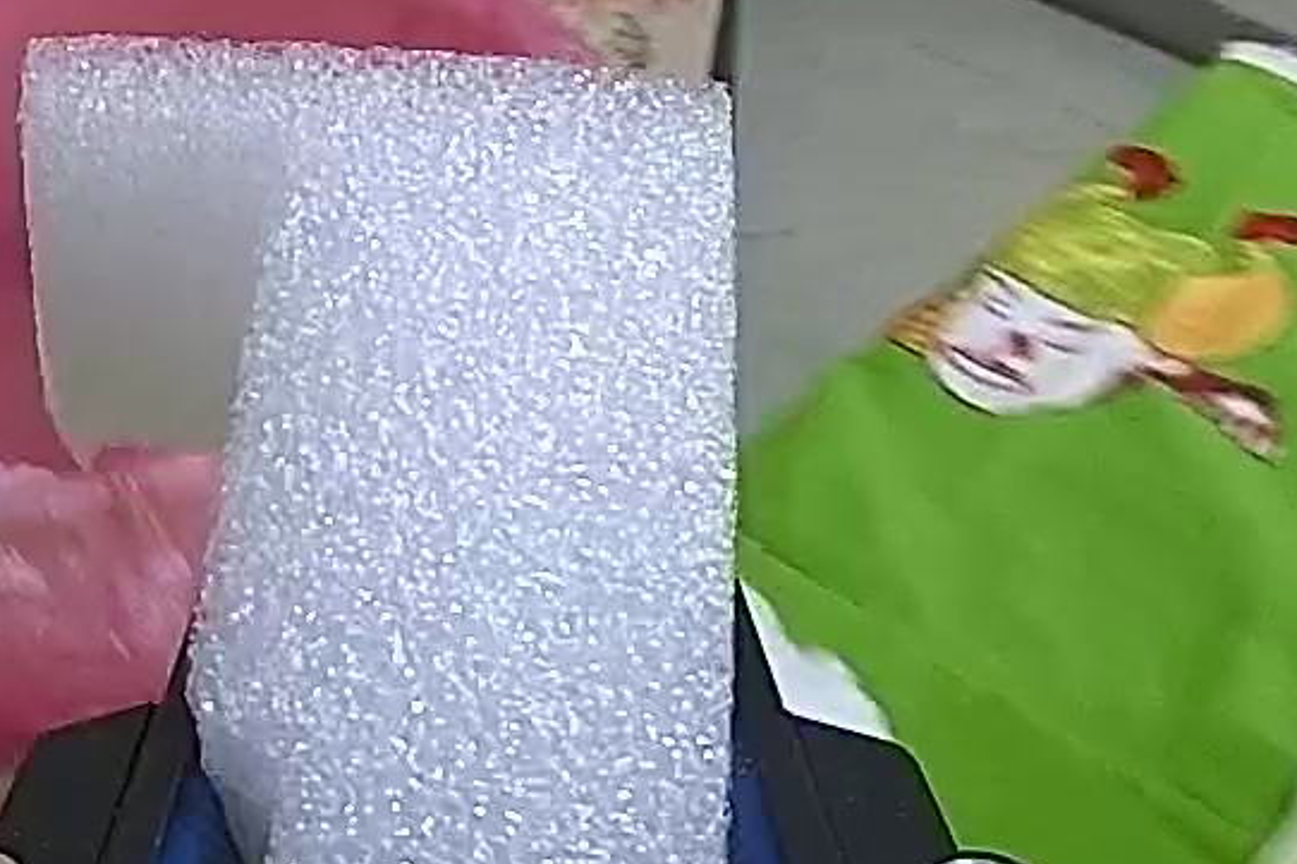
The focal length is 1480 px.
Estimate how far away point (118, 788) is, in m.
0.089
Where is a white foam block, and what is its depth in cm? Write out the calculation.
Location: (460, 654)
Endpoints: (200, 619), (729, 629)
Apparent span = sqrt((729 - 200)^2 + (629 - 619)^2) = 529 px
Physical span: about 3.7 cm
Distance = focal length * physical span / apparent span = 1480 * 3.7 / 529 = 10.4 cm
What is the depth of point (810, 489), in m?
0.314
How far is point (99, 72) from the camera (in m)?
0.126
